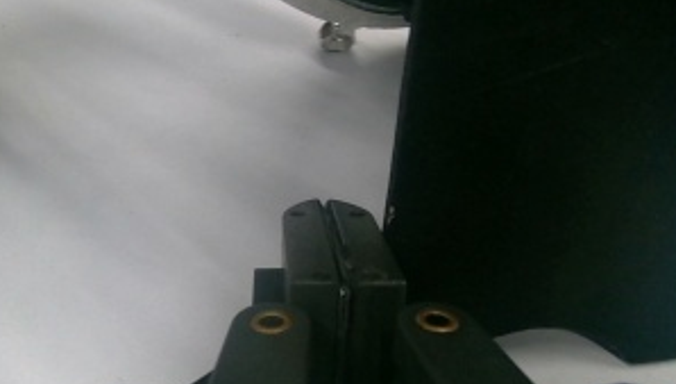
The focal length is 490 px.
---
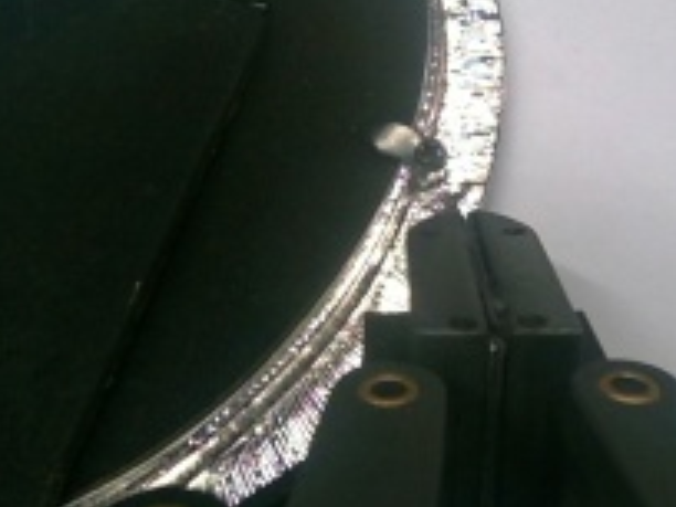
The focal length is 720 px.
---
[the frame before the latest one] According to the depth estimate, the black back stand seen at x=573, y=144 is nine centimetres from the camera.
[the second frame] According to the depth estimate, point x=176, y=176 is twelve centimetres from the camera.
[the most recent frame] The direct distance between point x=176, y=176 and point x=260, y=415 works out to four centimetres.
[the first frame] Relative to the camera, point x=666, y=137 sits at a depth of nine centimetres.
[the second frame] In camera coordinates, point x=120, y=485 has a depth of nine centimetres.
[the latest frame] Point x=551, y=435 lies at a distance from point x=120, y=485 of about five centimetres.
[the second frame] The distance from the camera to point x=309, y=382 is nine centimetres.
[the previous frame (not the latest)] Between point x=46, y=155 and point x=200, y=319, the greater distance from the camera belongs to point x=46, y=155.
